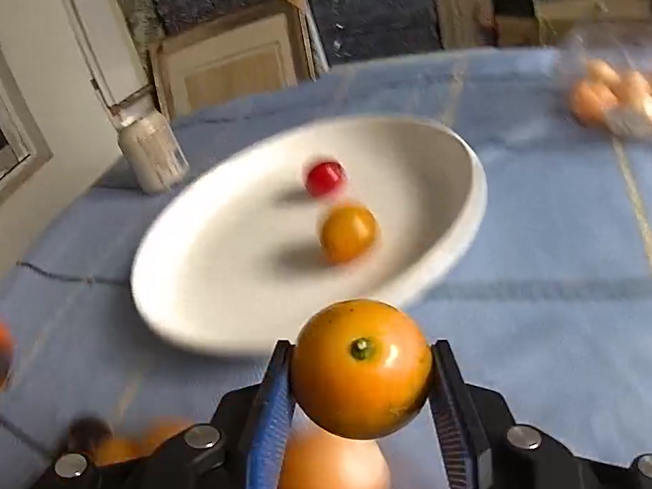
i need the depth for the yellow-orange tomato Depth: 9.8 centimeters.
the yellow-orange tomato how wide It's about 3.4 centimeters across.
